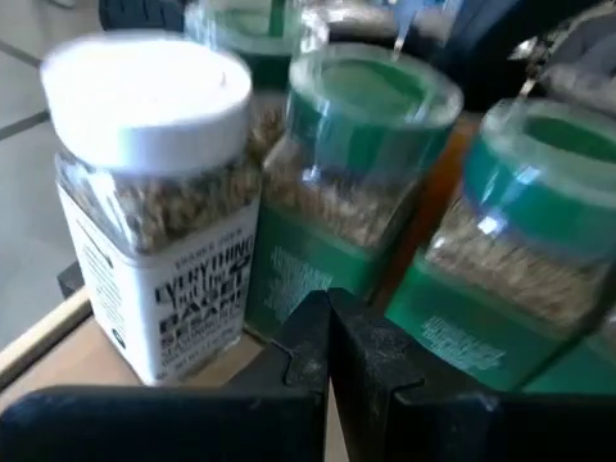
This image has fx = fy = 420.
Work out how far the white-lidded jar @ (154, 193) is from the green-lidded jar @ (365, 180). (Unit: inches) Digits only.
2.0
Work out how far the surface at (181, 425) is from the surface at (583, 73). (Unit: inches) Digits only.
6.2
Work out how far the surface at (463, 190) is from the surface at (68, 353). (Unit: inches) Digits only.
5.7
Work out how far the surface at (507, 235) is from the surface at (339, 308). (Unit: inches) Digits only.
1.7
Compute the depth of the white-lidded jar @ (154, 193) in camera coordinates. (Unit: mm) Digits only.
88
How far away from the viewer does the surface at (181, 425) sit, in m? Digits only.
0.034
